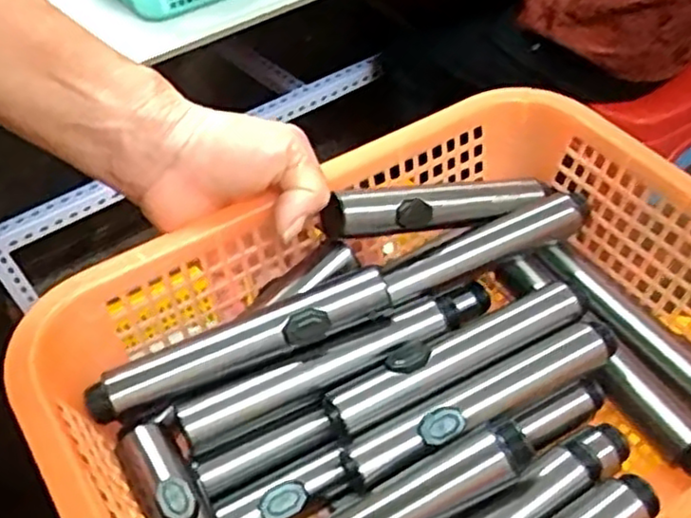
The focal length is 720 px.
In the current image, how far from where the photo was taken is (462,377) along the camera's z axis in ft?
1.148

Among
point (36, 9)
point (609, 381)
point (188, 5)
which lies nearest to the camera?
point (36, 9)

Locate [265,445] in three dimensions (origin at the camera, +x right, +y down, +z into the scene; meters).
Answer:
(-0.038, 0.089, 0.346)

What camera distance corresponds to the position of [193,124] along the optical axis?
0.352 meters

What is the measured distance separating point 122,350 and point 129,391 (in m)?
0.026

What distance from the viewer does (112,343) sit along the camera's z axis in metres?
0.351

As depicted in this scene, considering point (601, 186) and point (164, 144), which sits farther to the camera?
point (601, 186)

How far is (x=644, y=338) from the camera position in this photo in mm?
402

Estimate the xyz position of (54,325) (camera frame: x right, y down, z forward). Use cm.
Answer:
(-13.3, 3.1, 33.0)

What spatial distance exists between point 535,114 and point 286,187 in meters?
0.163

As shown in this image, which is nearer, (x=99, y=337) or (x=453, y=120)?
(x=99, y=337)

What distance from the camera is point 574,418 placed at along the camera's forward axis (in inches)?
14.42

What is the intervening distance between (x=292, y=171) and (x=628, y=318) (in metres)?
0.209

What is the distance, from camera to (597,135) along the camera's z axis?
40.8cm

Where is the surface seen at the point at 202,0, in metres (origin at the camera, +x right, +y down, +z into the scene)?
(-0.181, -0.327, 0.916)

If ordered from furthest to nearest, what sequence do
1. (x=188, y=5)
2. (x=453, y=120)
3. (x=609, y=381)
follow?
(x=188, y=5)
(x=453, y=120)
(x=609, y=381)

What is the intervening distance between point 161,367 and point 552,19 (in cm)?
86.0

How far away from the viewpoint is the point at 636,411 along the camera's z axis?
37.1cm

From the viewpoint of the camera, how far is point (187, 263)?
0.361m

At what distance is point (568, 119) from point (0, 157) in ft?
5.343

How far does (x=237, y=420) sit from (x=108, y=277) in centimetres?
9.1

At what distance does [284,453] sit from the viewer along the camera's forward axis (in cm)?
34.8

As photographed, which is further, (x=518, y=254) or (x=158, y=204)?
(x=518, y=254)
